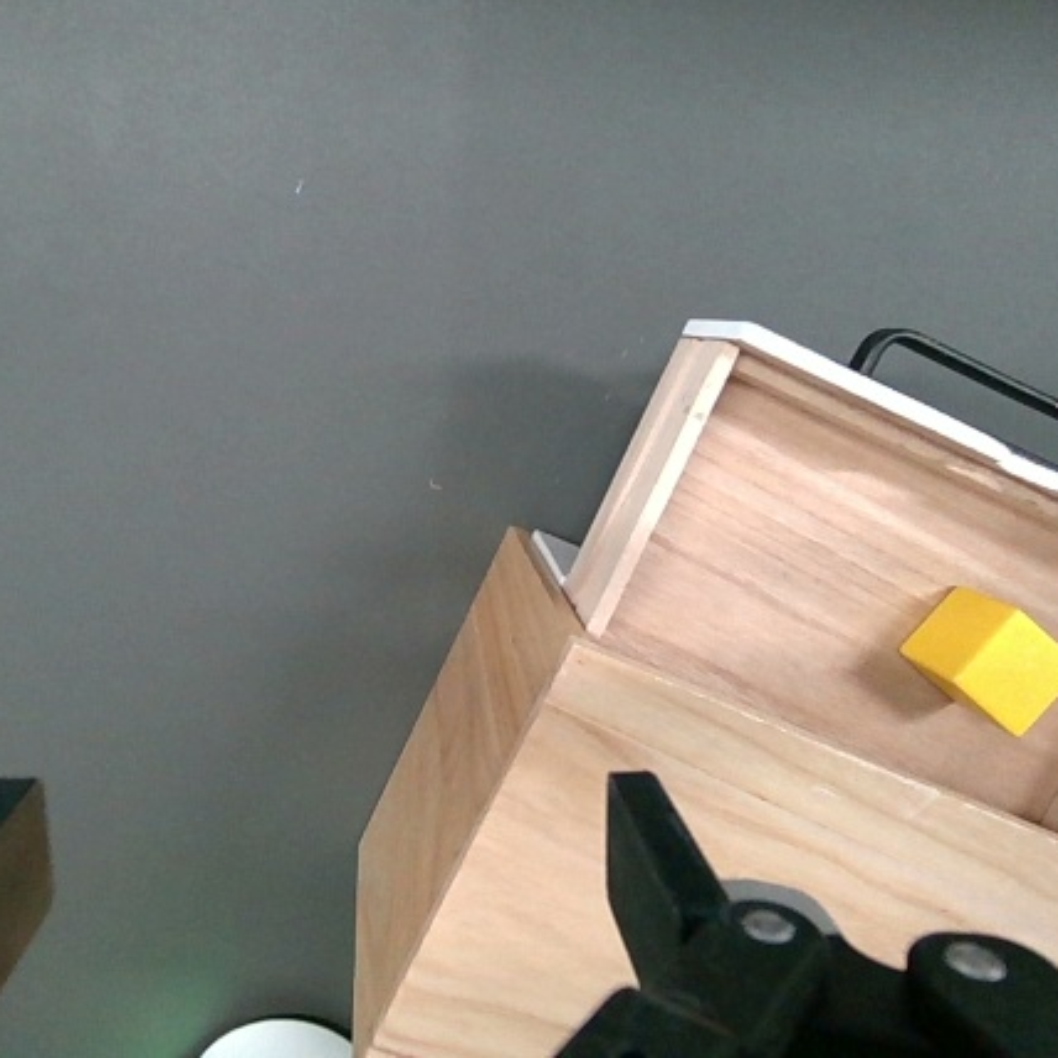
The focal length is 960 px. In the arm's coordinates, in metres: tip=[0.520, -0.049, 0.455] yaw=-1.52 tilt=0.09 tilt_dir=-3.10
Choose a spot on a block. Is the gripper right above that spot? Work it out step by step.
Block: at (980, 648)
Spot straight below the gripper: (376, 445)
Gap right in the picture ≈ 0.302 m
Gap up in the picture ≈ -0.083 m
Picture right, in the arm's axes = (cos(yaw), sin(yaw)) = (cos(-1.52), sin(-1.52)) = (0.051, -0.999)
Picture up, in the arm's axes = (-sin(yaw), cos(yaw)) = (0.999, 0.051)
Move = gap right * picture right + gap up * picture up = 0.302 * (0.051, -0.999) + (-0.083) * (0.999, 0.051) = (-0.068, -0.306) m
Target = tip + move = (0.520, -0.049) + (-0.068, -0.306) = (0.452, -0.355) m
Distance to move = sqrt((-0.068)^2 + (-0.306)^2) = 0.313 m
Lined up (within 0.02 m)? 0.313 >= 0.02, so no
